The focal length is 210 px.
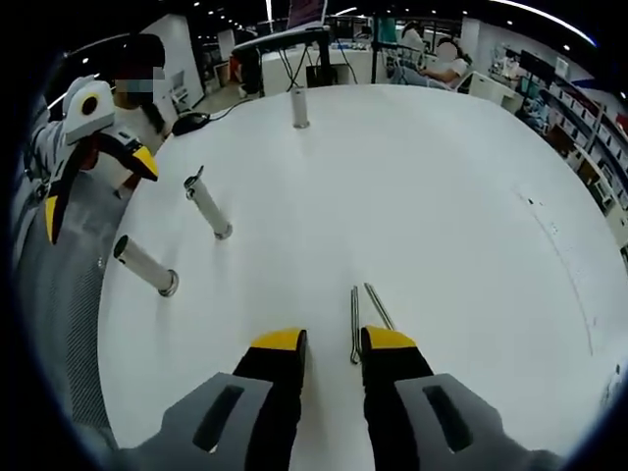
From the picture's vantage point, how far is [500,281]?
128mm

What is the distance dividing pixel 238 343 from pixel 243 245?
0.080m

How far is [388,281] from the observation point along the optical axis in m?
0.140

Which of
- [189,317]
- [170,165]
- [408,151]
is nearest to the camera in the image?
[189,317]

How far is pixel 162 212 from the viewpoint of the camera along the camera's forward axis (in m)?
0.198

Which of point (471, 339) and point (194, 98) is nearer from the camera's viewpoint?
point (471, 339)

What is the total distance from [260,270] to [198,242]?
0.243 feet

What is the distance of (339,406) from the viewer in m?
0.093

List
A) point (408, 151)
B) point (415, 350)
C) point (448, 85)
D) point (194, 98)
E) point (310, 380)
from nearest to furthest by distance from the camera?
point (415, 350), point (310, 380), point (408, 151), point (448, 85), point (194, 98)

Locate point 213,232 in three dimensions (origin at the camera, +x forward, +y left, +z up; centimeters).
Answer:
(17.4, 10.4, 0.5)

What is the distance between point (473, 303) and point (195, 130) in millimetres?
527

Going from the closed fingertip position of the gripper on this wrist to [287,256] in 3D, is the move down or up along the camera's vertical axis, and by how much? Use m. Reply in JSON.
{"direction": "up", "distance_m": 0.047}

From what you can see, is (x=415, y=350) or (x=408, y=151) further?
(x=408, y=151)

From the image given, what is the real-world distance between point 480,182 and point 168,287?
352 mm

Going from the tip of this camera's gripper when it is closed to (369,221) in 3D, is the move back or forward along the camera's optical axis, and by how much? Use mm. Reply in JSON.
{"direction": "forward", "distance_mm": 45}

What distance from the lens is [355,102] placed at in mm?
340

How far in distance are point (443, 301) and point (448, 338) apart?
27mm

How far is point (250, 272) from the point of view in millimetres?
149

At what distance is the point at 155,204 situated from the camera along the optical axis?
209mm

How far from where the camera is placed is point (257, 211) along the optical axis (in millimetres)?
184

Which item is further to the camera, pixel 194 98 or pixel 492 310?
pixel 194 98

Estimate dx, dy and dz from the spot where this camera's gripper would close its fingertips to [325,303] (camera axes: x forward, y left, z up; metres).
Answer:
(0.008, 0.004, 0.018)

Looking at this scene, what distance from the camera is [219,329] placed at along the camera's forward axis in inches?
4.86

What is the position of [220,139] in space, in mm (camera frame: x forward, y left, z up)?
(286, 175, 163)

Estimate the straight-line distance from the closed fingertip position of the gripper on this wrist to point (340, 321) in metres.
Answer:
0.010

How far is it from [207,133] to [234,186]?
0.216 m

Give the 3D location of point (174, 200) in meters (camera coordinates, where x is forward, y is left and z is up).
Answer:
(0.207, 0.189, 0.047)
